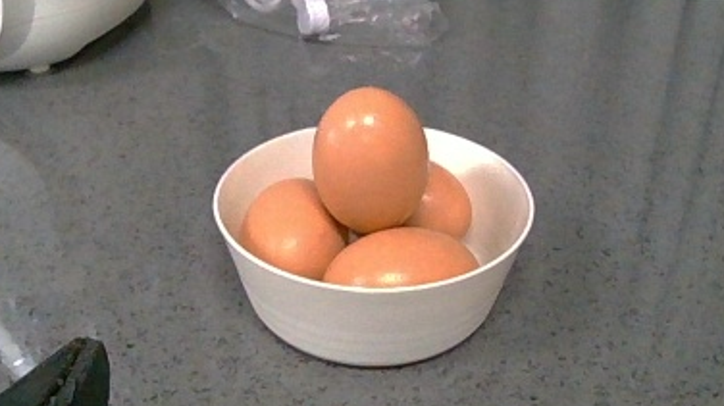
What's the minimum gripper opening that fits around the brown egg at pixel (370, 145)? 4.0 cm
depth of the white bowl 25.2 cm
